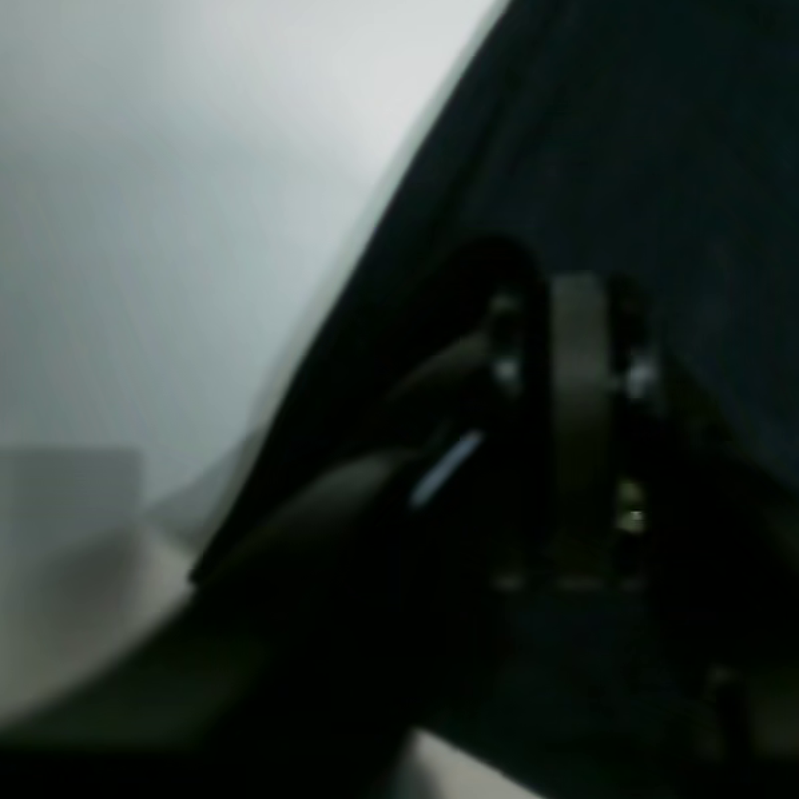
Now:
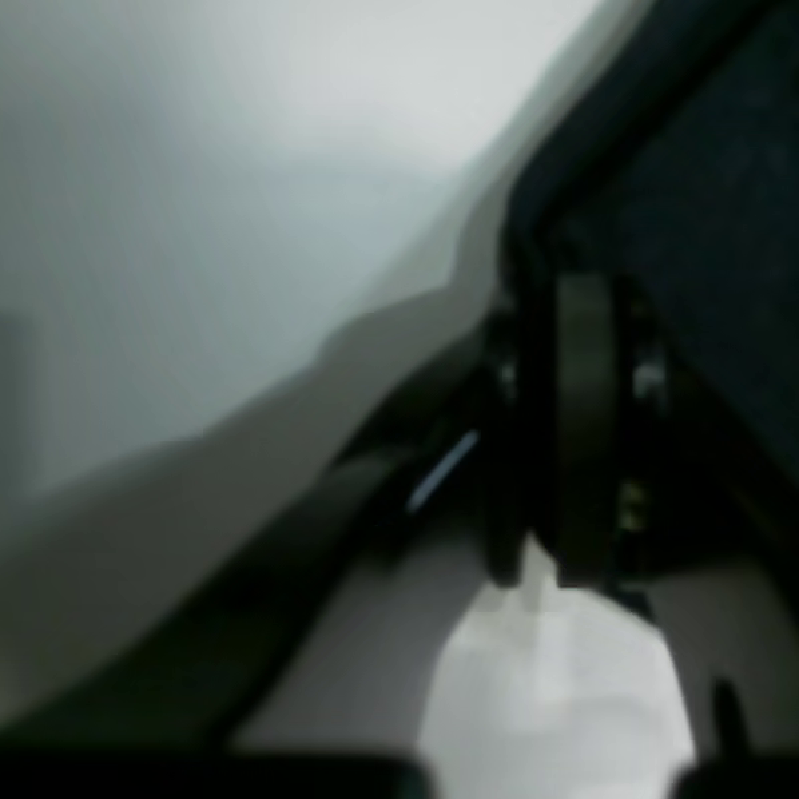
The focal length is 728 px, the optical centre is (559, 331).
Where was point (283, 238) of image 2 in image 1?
[84, 455]
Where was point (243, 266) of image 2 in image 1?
[55, 482]
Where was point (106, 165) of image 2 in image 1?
out of view
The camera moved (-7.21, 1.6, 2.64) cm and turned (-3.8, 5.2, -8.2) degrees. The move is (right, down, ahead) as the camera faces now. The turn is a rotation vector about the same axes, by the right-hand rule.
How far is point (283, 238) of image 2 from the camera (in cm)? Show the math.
Same point in image 1: (84, 455)
Lens distortion: small
Without the rotation = (84, 455) rotated by (3.8, -5.2, 8.2) degrees = (-23, 335)
Disparity in x = -23 - 283 = -306 px
Pixels from centre = -23 - 559 = -582 px
Depth = (focal length * move right - pixels from centre * move ahead) / disparity = (728 * (-7.21) - (-582) * 2.64) / (-306) = (-5248.88 - (-1536.48)) / (-306) = -3712.4 / (-306) = 12.1 cm
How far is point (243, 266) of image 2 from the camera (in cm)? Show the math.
Same point in image 1: (55, 482)
Lens distortion: small
Without the rotation = (55, 482) rotated by (3.8, -5.2, 8.2) degrees = (-59, 359)
Disparity in x = -59 - 243 = -302 px
Pixels from centre = -59 - 559 = -618 px
Depth = (focal length * move right - pixels from centre * move ahead) / disparity = (728 * (-7.21) - (-618) * 2.64) / (-302) = (-5248.88 - (-1631.52)) / (-302) = -3617.36 / (-302) = 12.0 cm
